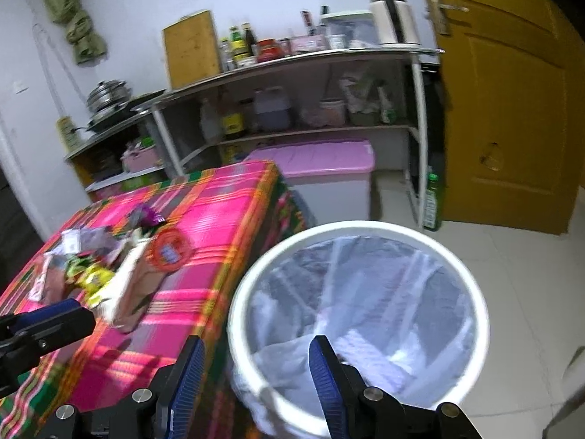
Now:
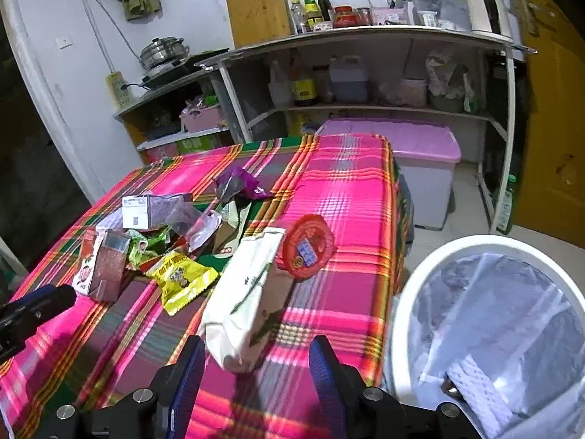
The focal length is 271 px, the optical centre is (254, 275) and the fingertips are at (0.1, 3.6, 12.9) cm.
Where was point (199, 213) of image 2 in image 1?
[117, 239]
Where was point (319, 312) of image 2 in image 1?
[176, 291]
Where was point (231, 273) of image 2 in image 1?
[121, 272]
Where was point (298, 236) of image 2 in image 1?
[161, 242]
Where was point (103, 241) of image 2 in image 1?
[49, 263]
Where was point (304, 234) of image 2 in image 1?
[166, 240]
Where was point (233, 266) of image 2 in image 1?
[123, 267]
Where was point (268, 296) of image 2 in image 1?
[143, 284]
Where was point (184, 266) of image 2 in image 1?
[99, 273]
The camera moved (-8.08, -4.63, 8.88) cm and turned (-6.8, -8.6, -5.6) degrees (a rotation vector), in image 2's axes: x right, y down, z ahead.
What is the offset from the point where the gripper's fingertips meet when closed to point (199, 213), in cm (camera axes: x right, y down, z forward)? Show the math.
Match in image 1: (117, 239)
Lens distortion: too large to triangulate
Depth by eye ≈ 26.1 cm
Right of the camera ≈ -5.5 cm
Down from the camera ≈ -6.3 cm
Offset = (right, down, depth) − fingertips = (-5.5, -6.3, 26.1) − (0.1, 3.6, 12.9) = (-5.6, -9.9, 13.2) cm
Between the fingers? no
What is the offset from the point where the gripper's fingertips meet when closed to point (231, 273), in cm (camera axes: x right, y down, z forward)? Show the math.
Match in image 1: (121, 272)
Lens distortion: too large to triangulate
Depth by eye ≈ 18.5 cm
Right of the camera = (x − centre x) × depth / focal length = (231 − 254) × 18.5 / 271 = -1.6 cm
Down from the camera = (y − centre y) × depth / focal length = (273 − 275) × 18.5 / 271 = -0.1 cm
Offset = (right, down, depth) − fingertips = (-1.6, -0.1, 18.5) − (0.1, 3.6, 12.9) = (-1.7, -3.7, 5.6) cm
Between the fingers? no
